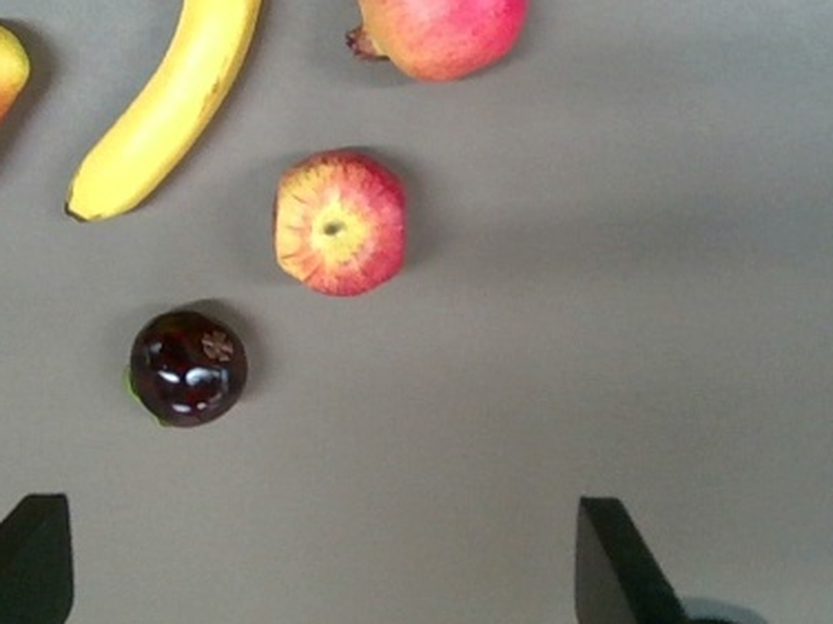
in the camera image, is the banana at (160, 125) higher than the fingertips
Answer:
Yes.
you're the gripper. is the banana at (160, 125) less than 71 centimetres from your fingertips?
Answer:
yes
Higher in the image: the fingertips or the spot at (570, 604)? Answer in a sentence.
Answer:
In the image, the fingertips appear higher than the spot at (570, 604).
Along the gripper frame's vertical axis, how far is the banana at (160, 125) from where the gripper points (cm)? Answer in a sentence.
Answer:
The TCP, moving up or down in gripper coordinates to center on the banana at (160, 125), needs to go 8 centimetres up.
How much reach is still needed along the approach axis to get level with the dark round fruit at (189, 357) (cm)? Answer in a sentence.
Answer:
Counting only the direction the gripper points, the dark round fruit at (189, 357) is ahead of the jaw tips by 26 centimetres.
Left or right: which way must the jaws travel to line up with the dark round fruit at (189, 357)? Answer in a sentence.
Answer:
In this image, the dark round fruit at (189, 357) sits on the gripper's left.
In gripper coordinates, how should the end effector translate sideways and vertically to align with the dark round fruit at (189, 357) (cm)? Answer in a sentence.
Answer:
To center the dark round fruit at (189, 357) on the tool axis, the gripper moves 8 centimetres to the left and 3 centimetres down.
